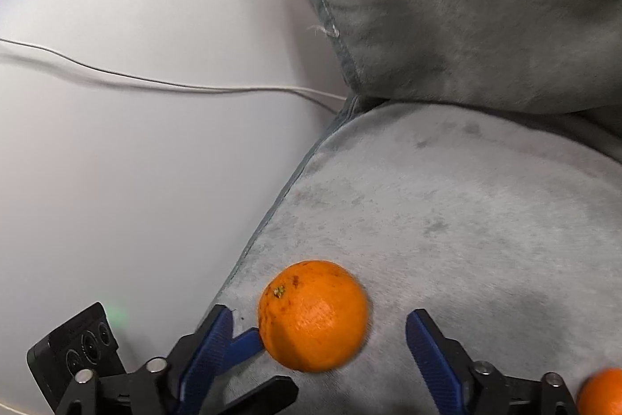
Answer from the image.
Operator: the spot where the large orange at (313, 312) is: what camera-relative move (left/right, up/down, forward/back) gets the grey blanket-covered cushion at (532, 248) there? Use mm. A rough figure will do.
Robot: 128 millimeters to the left, then 33 millimeters down, then 19 millimeters forward
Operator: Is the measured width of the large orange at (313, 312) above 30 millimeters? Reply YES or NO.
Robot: YES
